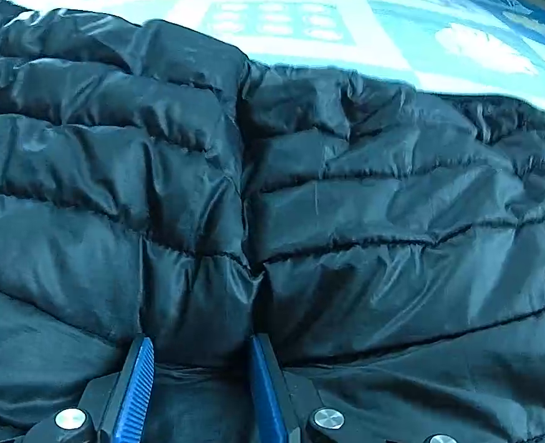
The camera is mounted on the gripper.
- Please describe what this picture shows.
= The picture shows a dark, quilted, padded garment spread over a blue and white patterned fabric surface, with two gripper fingers bearing blue ridged pads at the bottom edge.
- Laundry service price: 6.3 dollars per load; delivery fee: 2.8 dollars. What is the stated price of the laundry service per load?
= The laundry service is priced at 6.3 dollars per load.
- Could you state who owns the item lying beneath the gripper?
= The photo does not reveal who owns it.
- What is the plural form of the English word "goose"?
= The plural form of "goose" is "geese".
- Next, the distance between point x=272, y=204 and the black quilted puffer jacket located at x=390, y=237. (in mm) Digits only.
= 44
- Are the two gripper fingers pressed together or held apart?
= The two gripper fingers are held apart.
